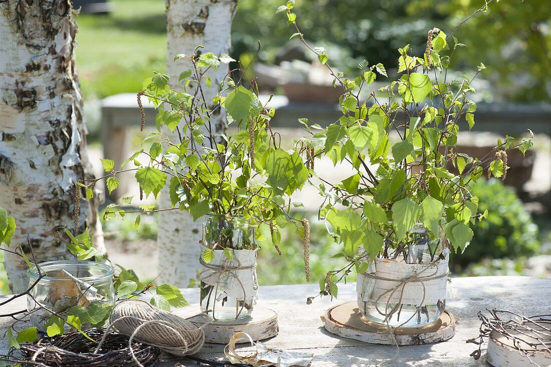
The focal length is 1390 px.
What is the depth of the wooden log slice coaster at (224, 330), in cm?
211.9
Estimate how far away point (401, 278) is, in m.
2.09
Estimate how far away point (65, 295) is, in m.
2.08
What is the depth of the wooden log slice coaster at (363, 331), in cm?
213.9
